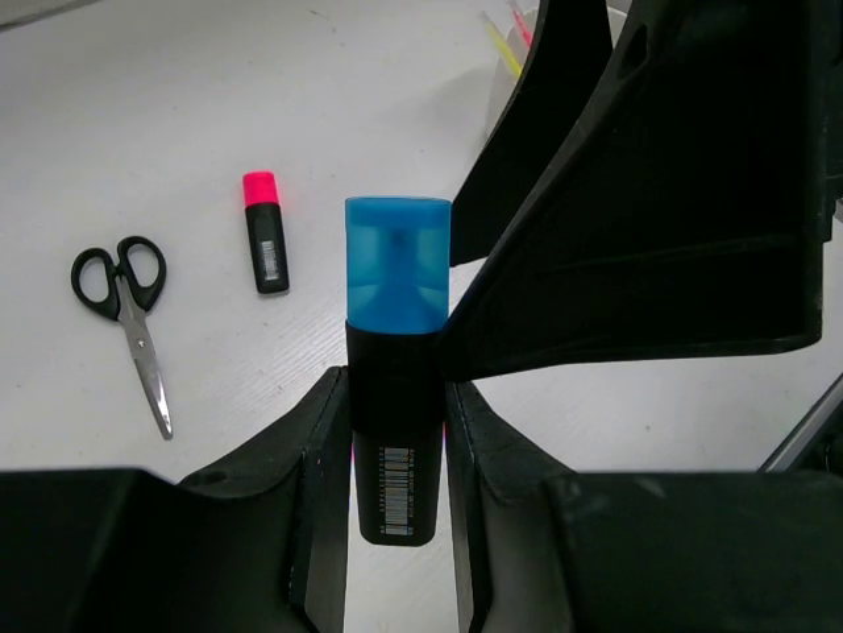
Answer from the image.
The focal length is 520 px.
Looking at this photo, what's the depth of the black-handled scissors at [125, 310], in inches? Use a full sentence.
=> The black-handled scissors at [125, 310] has a depth from the camera of 14.4 in.
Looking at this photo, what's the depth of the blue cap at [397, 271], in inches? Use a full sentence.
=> The blue cap at [397, 271] has a depth from the camera of 4.8 in.
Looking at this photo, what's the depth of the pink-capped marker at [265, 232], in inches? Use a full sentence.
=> The pink-capped marker at [265, 232] has a depth from the camera of 15.5 in.
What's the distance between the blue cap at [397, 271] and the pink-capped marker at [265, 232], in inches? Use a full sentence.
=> The vector from the blue cap at [397, 271] to the pink-capped marker at [265, 232] has a length of 11.9 in.
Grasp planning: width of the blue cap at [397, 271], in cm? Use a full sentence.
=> To fit around the blue cap at [397, 271], the fingers should spread 2.5 cm.
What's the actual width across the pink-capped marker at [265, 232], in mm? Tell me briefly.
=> The pink-capped marker at [265, 232] is approximately 26 mm in width.
